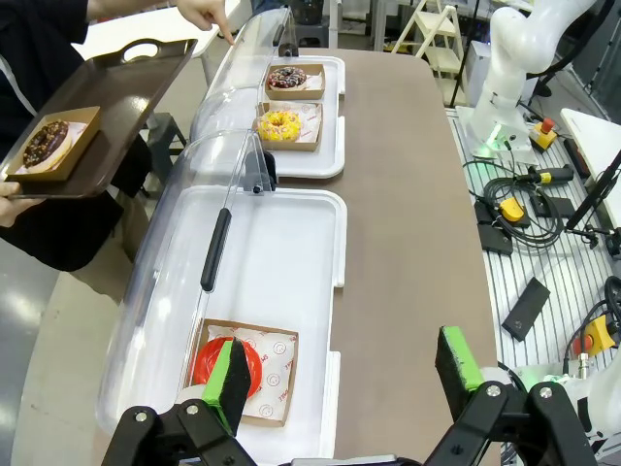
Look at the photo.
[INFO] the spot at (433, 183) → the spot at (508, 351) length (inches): 14.9
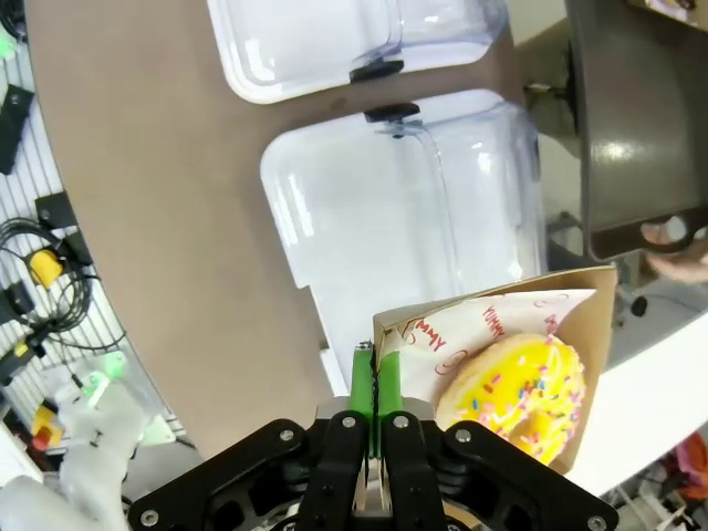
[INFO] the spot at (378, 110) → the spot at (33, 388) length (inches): 34.3
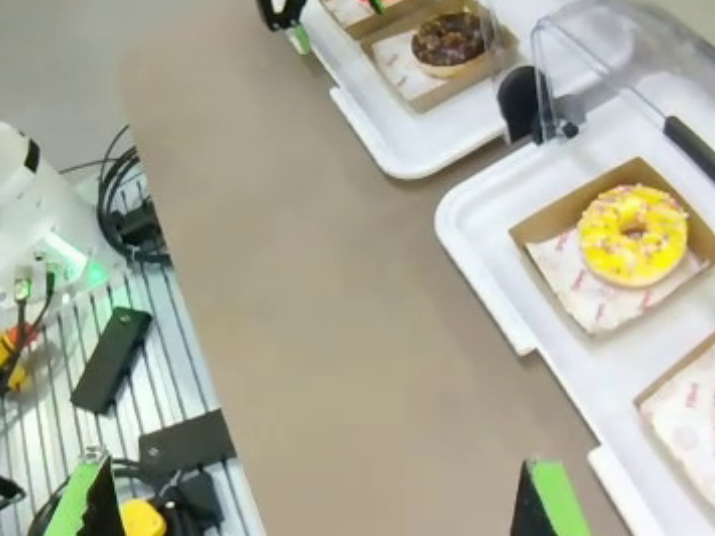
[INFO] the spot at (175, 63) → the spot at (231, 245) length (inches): 14.8
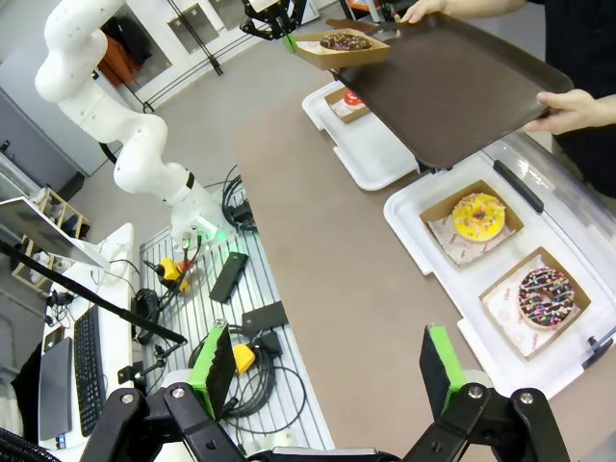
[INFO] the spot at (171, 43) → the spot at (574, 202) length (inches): 170.6
